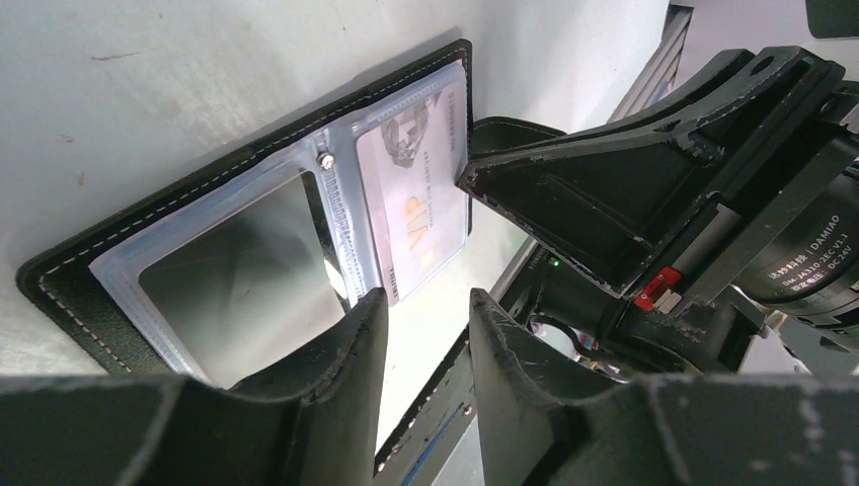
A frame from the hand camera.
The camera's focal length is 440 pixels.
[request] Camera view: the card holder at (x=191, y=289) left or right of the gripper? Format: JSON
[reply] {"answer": "left"}
